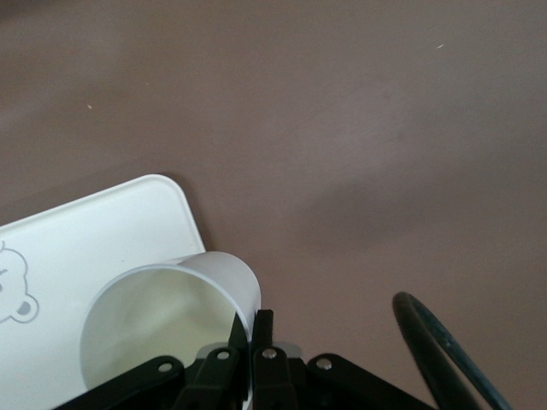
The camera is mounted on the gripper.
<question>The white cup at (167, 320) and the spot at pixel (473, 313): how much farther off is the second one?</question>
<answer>177 mm.</answer>
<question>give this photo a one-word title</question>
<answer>cup</answer>
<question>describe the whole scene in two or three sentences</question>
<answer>a plain brown surface fills most of the view, with a white, round-cornered flat item at the left that has a cartoon animal drawn on it. a white cup lies tilted over its edge, with black gripper fingers at the cup's rim. a black curved loop or cable sticks up at the lower right.</answer>
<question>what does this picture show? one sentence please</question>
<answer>a black gripper is at the rim of a tipped white cup, over a white tray-like item on a brown surface.</answer>
